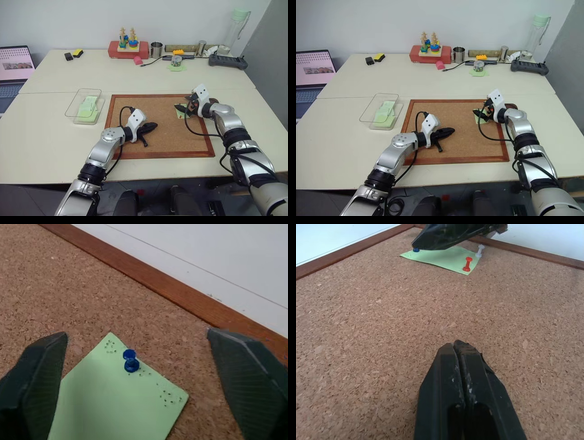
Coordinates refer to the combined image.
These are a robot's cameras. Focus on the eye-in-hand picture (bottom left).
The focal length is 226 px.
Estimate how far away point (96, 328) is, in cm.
12.8
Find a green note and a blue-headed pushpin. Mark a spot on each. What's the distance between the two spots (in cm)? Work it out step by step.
Green note: pixel (108, 416), depth ≈ 9.8 cm
Blue-headed pushpin: pixel (130, 360), depth ≈ 10.6 cm
Offset in the image plane ≈ 2.5 cm
Depth offset = 10.6 - 9.8 = 0.8 cm
Total distance = sqrt(offset in the image plane^2 + depth offset^2) = sqrt(2.5^2 + 0.8^2) = 2.6 cm
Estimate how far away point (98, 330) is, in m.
0.127
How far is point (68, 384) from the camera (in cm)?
10.7
